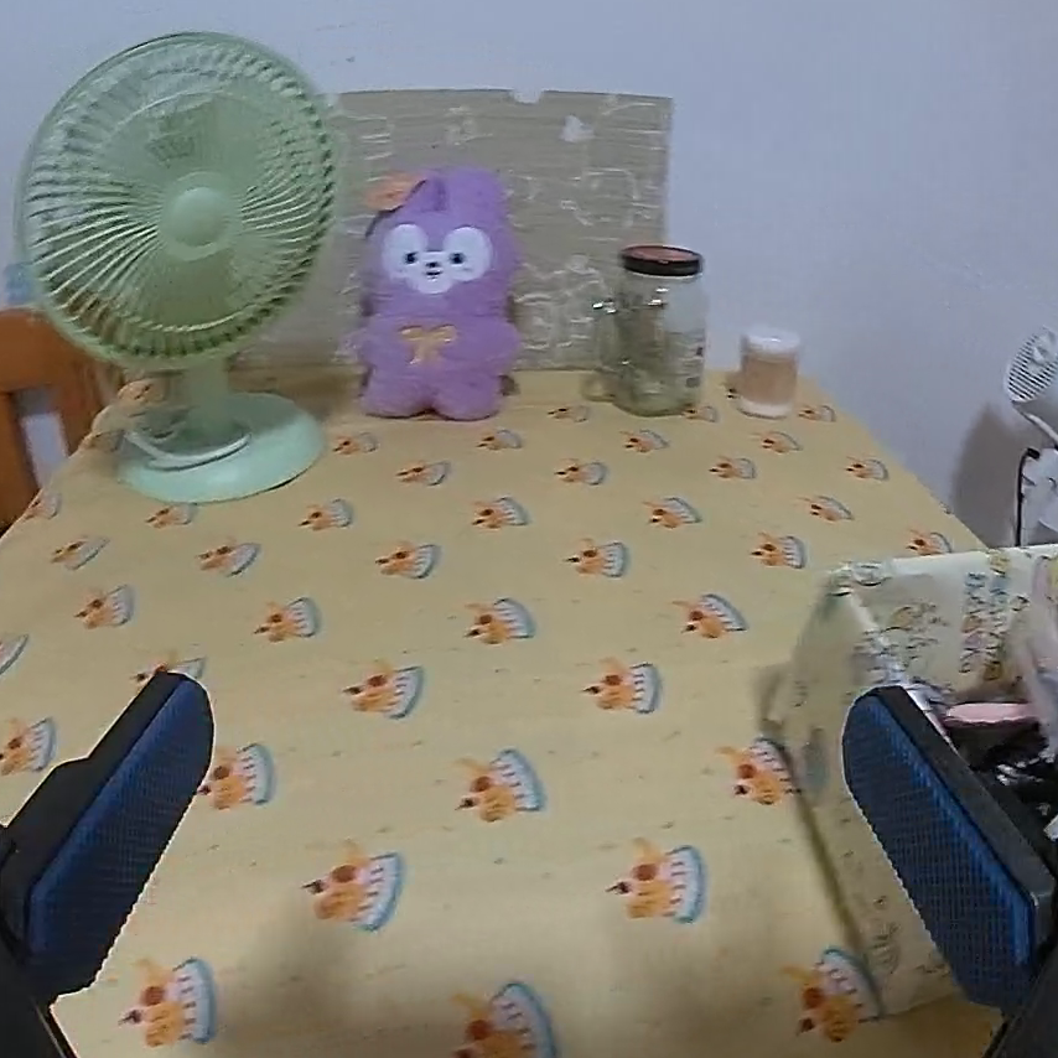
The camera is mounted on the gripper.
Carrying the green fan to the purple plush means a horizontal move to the right in the frame.
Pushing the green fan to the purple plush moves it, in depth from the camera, farther
